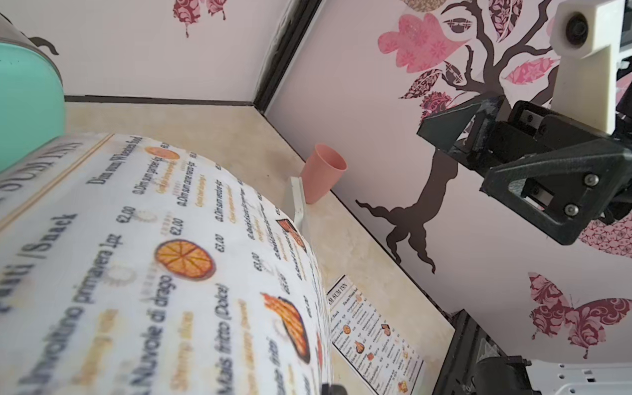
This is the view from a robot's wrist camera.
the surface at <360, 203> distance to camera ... 87 cm
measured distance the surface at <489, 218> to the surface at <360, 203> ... 30 cm
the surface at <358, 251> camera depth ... 71 cm
